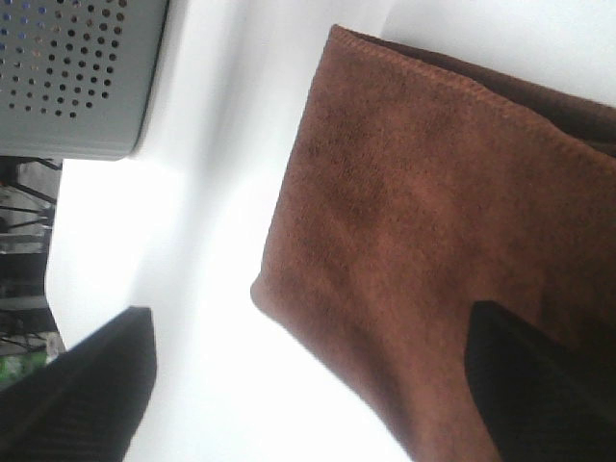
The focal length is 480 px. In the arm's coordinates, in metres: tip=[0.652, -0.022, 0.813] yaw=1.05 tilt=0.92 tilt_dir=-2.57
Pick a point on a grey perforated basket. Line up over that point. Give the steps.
Grey perforated basket: at (76, 78)
Spot straight below the gripper: (456, 307)
Gap right in the picture ~ -0.261 m
Gap up in the picture ~ 0.123 m
Picture right, in the arm's axes = (cos(yaw), sin(yaw)) = (cos(1.05), sin(1.05)) = (0.498, 0.867)
Picture up, in the arm's axes = (-sin(yaw), cos(yaw)) = (-0.867, 0.498)
Move = gap right * picture right + gap up * picture up = -0.261 * (0.498, 0.867) + 0.123 * (-0.867, 0.498) = (-0.237, -0.165) m
Target = tip + move = (0.652, -0.022) + (-0.237, -0.165) = (0.415, -0.187) m
Distance to move = sqrt((-0.237)**2 + (-0.165)**2) = 0.289 m
Lined up before moving (within 0.02 m)? 0.289 >= 0.02, so no
